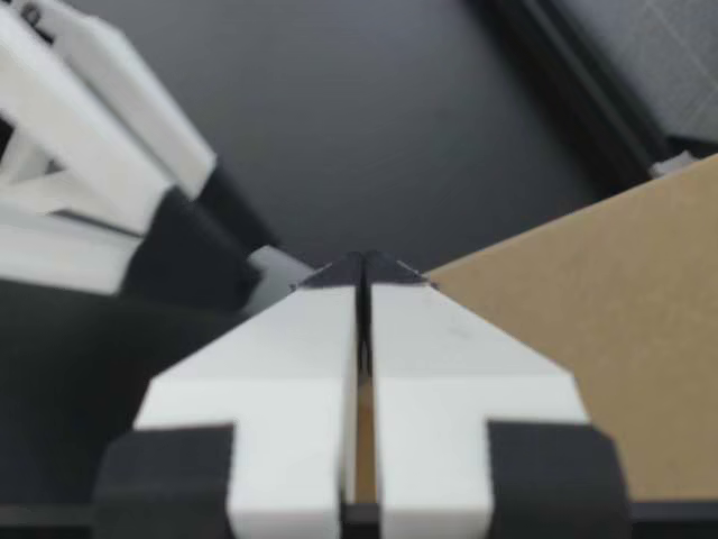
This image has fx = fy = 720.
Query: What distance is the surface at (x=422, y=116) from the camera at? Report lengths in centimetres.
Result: Approximately 34 centimetres.
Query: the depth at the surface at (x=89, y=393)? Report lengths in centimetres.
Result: Approximately 27 centimetres.
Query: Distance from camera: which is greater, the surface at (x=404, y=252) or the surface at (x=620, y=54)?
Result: The surface at (x=620, y=54).
